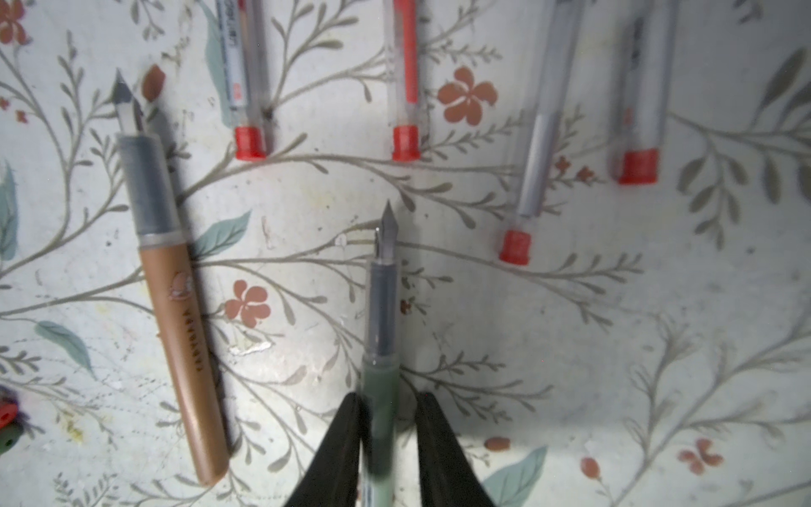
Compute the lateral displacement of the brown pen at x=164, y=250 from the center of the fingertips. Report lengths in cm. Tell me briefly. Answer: Approximately 6.8 centimeters left.
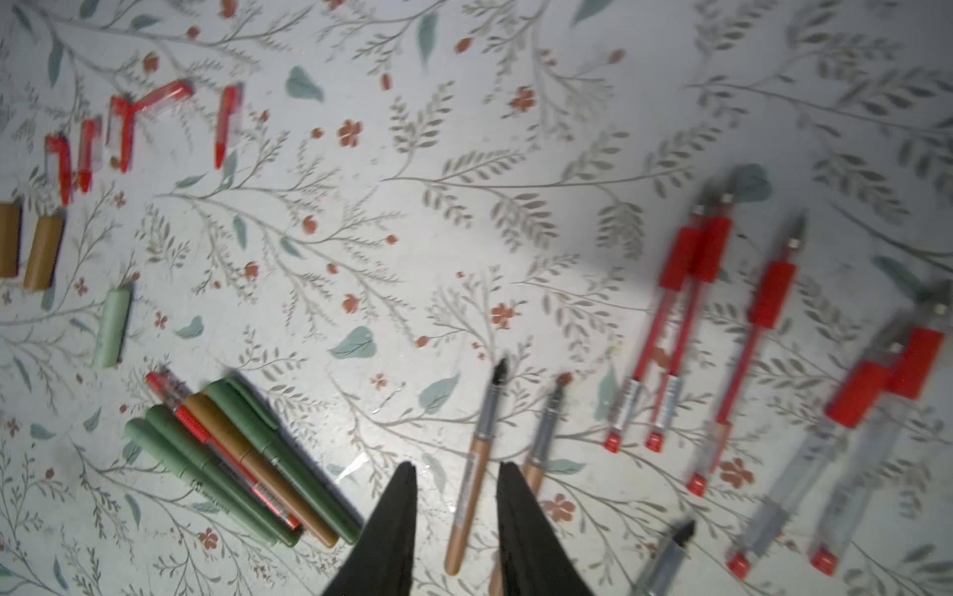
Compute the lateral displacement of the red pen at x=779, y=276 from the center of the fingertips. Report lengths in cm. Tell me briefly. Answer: Approximately 14.7 centimeters right.
